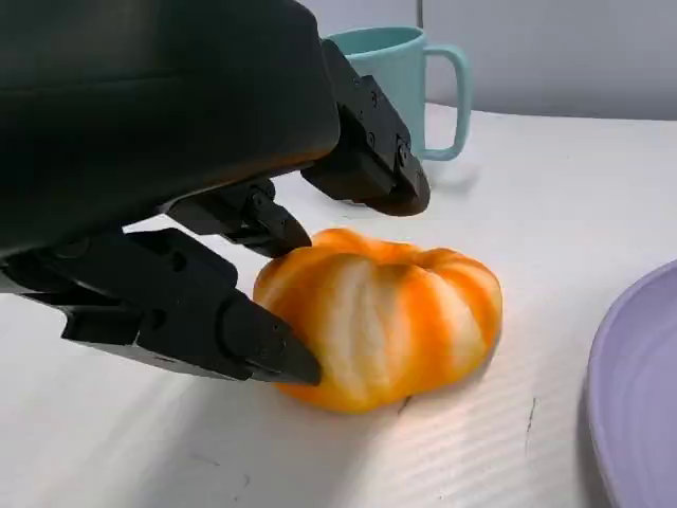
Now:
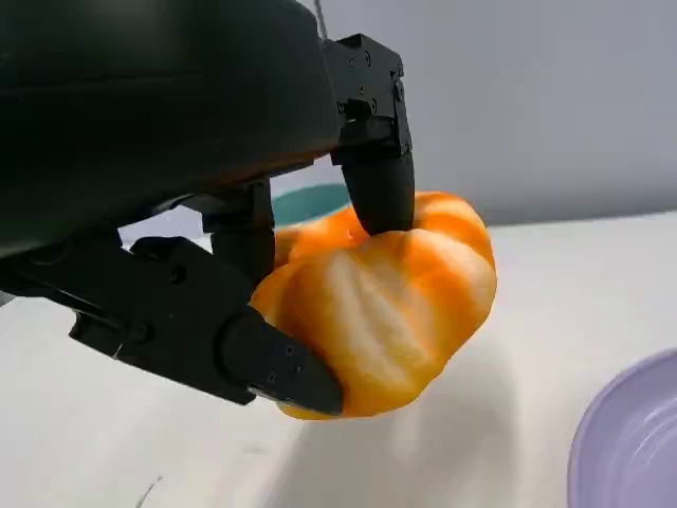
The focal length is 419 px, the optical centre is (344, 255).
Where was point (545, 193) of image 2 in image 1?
[639, 92]
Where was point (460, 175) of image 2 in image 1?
[544, 57]
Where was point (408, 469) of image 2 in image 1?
hidden
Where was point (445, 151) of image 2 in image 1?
[533, 25]
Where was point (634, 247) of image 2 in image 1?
out of view
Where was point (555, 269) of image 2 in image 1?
[630, 174]
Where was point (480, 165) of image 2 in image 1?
[571, 48]
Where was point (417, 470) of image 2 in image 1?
hidden
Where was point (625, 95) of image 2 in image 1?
out of view
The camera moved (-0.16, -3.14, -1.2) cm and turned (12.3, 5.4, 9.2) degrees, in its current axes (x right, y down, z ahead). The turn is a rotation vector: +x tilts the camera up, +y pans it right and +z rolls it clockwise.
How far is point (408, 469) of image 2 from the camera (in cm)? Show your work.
Match in image 1: hidden, so can't triangulate
Estimated depth ≈ 19.5 cm
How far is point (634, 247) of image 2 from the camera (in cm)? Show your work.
Match in image 1: out of view, so can't triangulate
Estimated depth ≈ 32.6 cm
